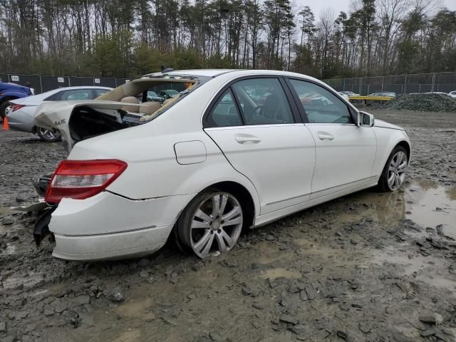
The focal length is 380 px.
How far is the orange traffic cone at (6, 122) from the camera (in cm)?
913.3
